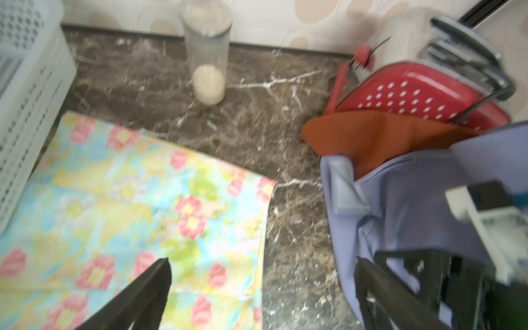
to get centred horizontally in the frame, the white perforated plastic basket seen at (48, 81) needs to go right.
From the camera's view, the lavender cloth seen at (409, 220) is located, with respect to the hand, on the right.
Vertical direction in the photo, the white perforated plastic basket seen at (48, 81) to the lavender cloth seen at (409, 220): down.
